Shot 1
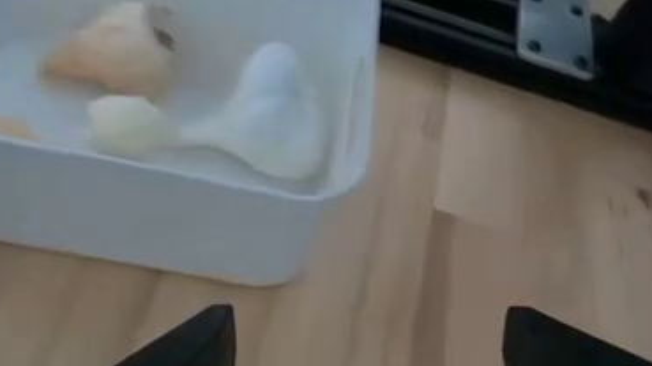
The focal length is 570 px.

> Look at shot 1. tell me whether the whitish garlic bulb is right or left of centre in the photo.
left
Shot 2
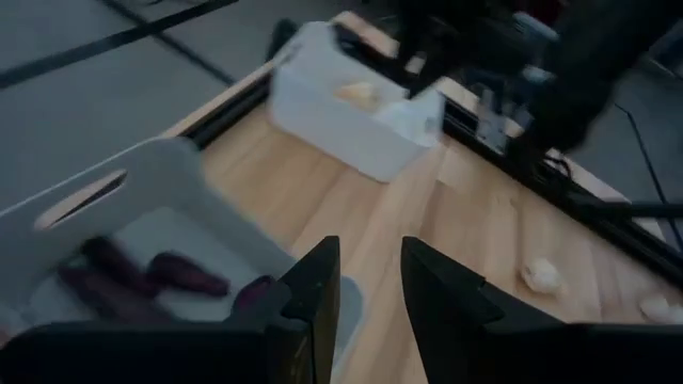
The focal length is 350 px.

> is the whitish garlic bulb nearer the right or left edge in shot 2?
right
